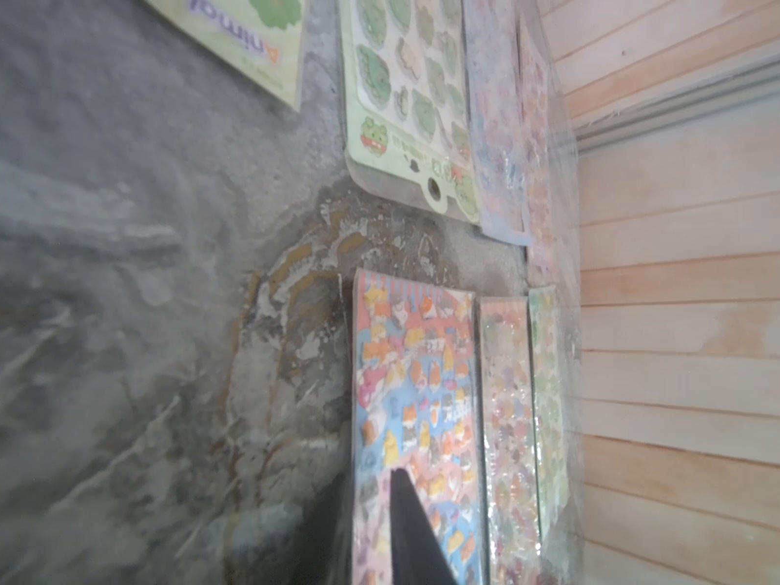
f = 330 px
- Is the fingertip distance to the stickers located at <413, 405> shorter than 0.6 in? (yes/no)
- no
